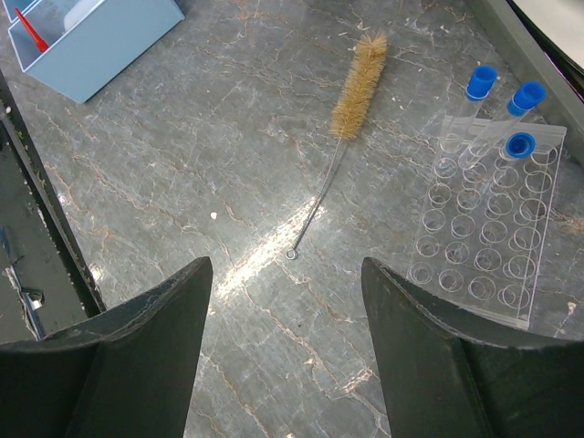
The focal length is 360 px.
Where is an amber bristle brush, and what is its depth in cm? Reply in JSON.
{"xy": [349, 113], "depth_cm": 29.9}
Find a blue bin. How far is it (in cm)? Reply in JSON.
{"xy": [86, 55], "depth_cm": 38.3}
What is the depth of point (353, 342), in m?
0.275
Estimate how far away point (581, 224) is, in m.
0.243
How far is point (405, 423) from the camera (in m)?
0.097
